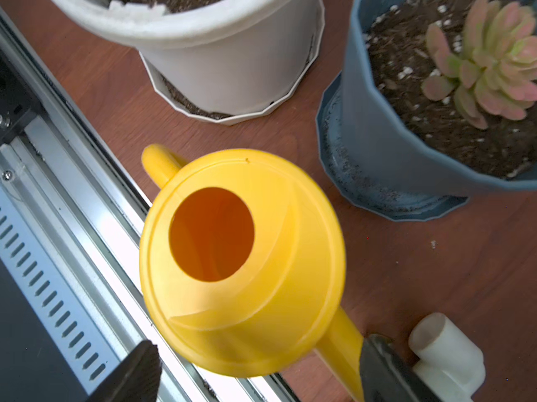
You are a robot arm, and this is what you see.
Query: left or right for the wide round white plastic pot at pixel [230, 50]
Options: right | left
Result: left
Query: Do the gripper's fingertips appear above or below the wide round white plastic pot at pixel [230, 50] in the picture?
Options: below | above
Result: below
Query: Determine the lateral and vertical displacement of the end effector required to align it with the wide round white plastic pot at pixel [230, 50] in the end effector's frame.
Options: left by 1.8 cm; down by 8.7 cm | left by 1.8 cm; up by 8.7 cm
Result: left by 1.8 cm; up by 8.7 cm
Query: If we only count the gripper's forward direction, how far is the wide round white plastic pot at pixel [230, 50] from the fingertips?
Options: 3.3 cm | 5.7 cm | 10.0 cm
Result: 10.0 cm
